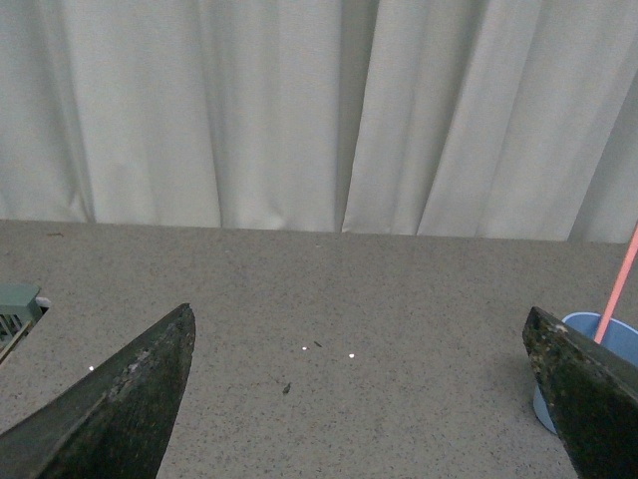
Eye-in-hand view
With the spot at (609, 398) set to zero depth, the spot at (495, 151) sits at 512 mm.
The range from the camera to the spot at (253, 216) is 662 mm.
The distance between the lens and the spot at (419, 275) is 576 mm.
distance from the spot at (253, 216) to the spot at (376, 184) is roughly 207 mm
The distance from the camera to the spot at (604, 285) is 586 mm.
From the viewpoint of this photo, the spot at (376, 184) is 623 mm away.
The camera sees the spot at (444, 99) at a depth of 566 mm.
